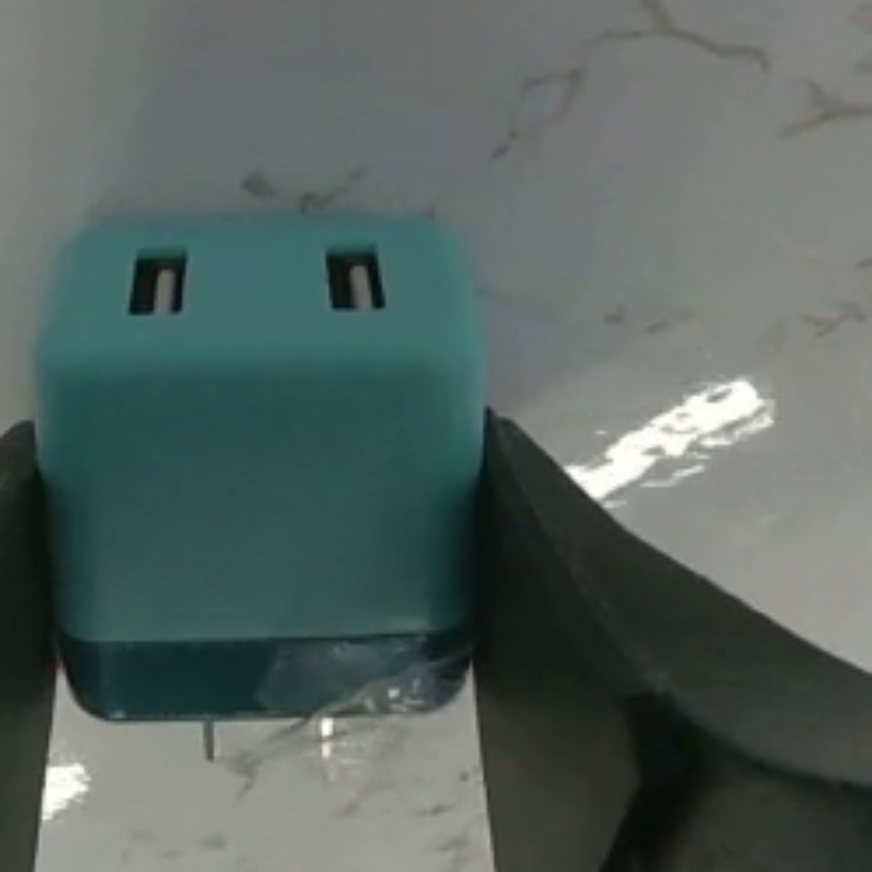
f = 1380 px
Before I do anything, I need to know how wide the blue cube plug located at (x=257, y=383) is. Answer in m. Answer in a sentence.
Edge to edge, the blue cube plug located at (x=257, y=383) spans 0.04 metres.
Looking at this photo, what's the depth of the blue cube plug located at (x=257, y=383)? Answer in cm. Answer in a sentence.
The depth of the blue cube plug located at (x=257, y=383) is 12 centimetres.
